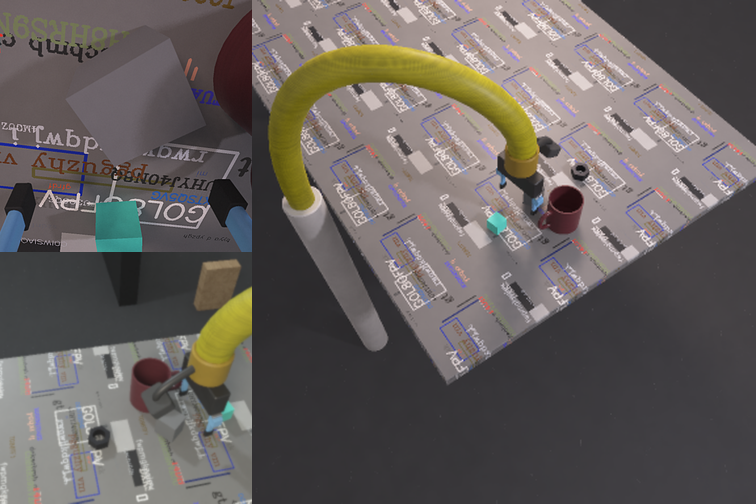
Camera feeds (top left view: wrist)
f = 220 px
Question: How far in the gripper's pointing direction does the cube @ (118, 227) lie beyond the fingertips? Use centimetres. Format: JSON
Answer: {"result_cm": 1.7}

